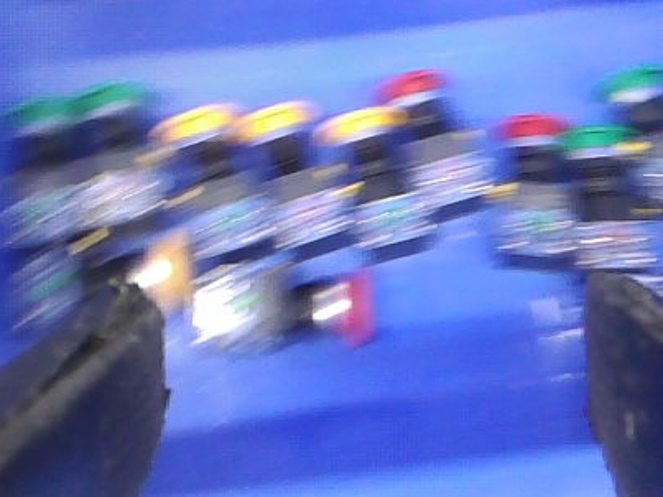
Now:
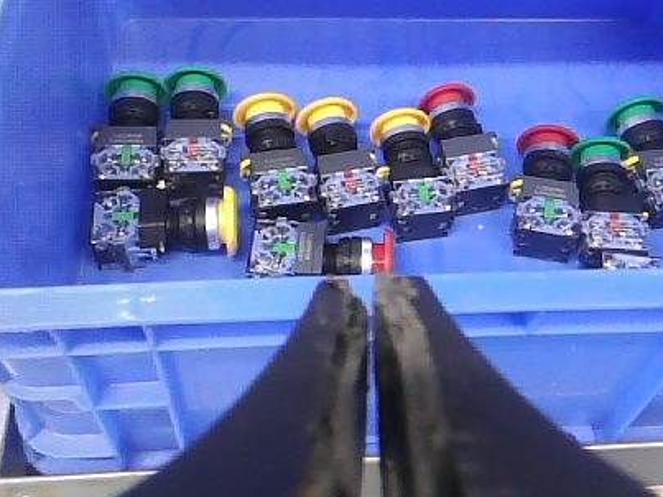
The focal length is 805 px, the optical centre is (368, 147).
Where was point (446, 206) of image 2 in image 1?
[424, 228]
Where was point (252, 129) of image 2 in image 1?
[188, 152]
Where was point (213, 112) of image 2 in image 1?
[136, 139]
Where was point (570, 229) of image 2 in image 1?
[564, 246]
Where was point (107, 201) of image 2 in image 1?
[22, 273]
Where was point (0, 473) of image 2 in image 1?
out of view
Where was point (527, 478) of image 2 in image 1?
on the gripper
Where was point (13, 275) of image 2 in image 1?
out of view
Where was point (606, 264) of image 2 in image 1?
hidden
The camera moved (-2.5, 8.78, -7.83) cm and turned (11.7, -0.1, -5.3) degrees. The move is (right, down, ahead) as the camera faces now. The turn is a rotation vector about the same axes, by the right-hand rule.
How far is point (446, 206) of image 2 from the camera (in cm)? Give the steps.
Match in image 1: (424, 228)
Lens distortion: small
With the camera's turn undone = (424, 228) rotated by (-11.7, 0.1, 5.3) degrees = (412, 405)
Parallax in y = 405 - 206 = 199 px
Pixels from centre = 405 - 147 = 258 px
Depth = (focal length * move down - pixels from centre * move ahead) / parallax = (805 * 8.78 - 258 * (-7.83)) / 199 = (7067.9 - (-2020.14)) / 199 = 9088.04 / 199 = 45.7 cm
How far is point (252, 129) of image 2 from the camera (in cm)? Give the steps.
Match in image 1: (188, 152)
Lens distortion: small
With the camera's turn undone = (188, 152) rotated by (-11.7, 0.1, 5.3) degrees = (178, 301)
Parallax in y = 301 - 129 = 172 px
Pixels from centre = 301 - 147 = 154 px
Depth = (focal length * move down - pixels from centre * move ahead) / parallax = (805 * 8.78 - 154 * (-7.83)) / 172 = (7067.9 - (-1205.82)) / 172 = 8273.72 / 172 = 48.1 cm
